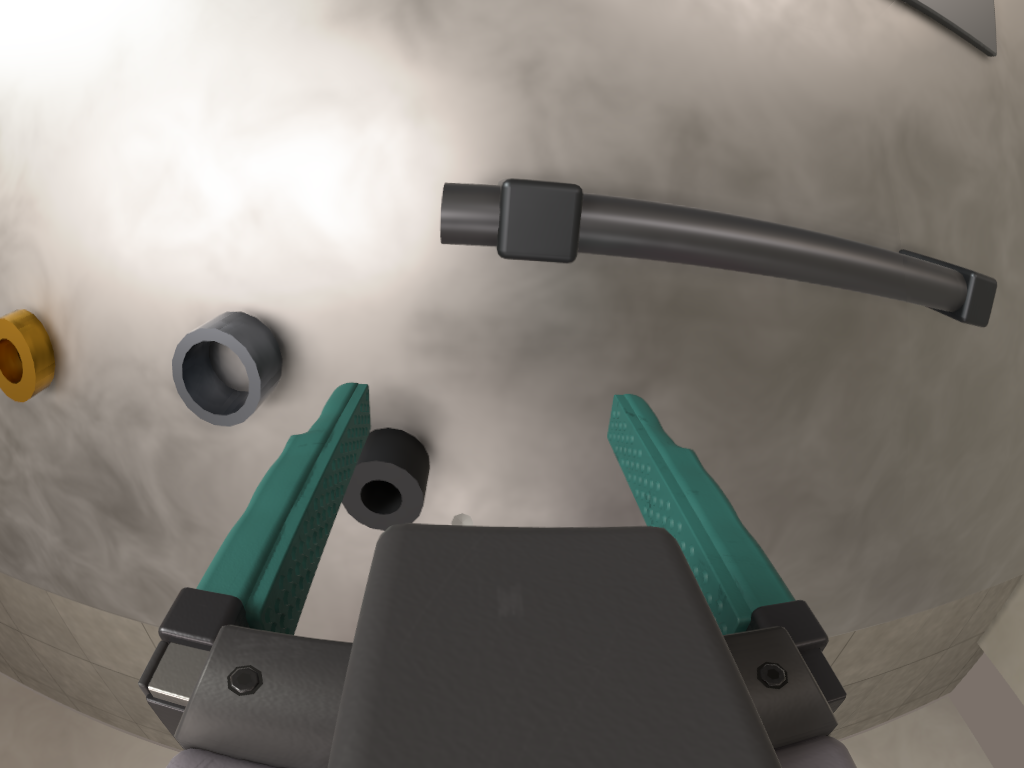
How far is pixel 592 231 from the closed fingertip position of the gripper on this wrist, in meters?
0.067

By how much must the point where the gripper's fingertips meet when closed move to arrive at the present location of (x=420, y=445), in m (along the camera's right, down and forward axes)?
(-0.036, 0.020, 0.066)

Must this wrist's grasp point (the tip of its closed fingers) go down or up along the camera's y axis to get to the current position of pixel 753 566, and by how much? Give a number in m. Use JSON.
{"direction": "down", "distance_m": 0.027}

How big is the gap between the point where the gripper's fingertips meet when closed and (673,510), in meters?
0.075

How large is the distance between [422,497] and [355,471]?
0.102 feet

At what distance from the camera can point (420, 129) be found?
0.182m

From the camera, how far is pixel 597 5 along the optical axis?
0.164 m

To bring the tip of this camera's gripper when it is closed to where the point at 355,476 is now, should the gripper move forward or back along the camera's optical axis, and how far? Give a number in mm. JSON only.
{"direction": "forward", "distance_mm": 40}

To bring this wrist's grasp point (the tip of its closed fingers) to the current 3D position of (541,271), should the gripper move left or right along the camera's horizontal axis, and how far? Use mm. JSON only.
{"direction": "right", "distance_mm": 19}

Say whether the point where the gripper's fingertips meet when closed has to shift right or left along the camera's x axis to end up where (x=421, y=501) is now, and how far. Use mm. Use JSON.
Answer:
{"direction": "left", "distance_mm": 32}

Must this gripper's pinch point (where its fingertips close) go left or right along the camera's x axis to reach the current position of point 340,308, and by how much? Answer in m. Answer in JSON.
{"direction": "left", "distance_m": 0.067}

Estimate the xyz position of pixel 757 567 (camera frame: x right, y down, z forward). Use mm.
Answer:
(49, 36, 88)

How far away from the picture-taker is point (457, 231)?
149 millimetres

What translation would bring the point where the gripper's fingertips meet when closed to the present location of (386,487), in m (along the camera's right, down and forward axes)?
(-0.054, 0.041, 0.067)

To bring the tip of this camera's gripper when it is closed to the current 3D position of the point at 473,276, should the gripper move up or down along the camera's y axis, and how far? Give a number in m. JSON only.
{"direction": "up", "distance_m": 0.054}

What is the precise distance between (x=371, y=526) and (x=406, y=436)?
45 mm

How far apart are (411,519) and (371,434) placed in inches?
1.73

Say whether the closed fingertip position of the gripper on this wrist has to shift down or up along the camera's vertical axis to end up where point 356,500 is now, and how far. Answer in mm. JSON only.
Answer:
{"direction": "down", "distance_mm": 42}

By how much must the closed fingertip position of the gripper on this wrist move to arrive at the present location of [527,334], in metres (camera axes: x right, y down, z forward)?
(0.014, -0.031, 0.050)

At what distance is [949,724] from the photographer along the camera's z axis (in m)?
2.126
